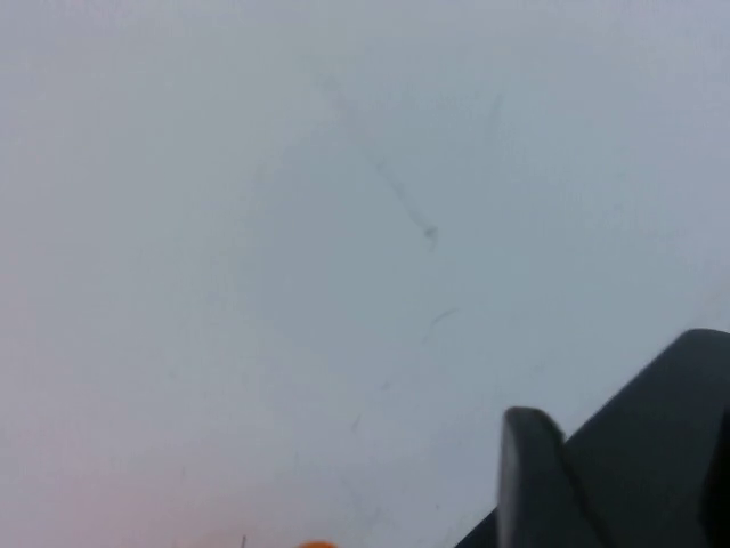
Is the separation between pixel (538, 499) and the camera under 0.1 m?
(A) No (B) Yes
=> (B) Yes
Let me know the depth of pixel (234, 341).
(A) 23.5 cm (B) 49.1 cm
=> (A) 23.5 cm
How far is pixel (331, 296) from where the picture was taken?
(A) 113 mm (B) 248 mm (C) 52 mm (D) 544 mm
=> (B) 248 mm
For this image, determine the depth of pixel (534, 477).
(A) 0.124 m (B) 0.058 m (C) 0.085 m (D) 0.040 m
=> (C) 0.085 m
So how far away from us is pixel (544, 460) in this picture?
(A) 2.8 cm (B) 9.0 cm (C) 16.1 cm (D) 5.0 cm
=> (B) 9.0 cm
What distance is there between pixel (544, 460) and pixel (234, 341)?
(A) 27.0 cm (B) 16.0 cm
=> (B) 16.0 cm
